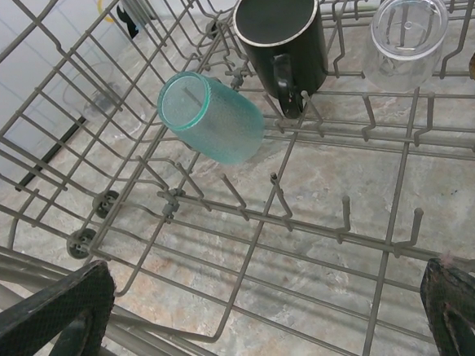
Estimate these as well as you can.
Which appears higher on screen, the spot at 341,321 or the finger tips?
The finger tips

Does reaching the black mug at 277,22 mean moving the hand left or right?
Right

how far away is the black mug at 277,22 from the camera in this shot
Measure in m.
Approximately 0.285m

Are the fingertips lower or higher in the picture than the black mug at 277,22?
Lower

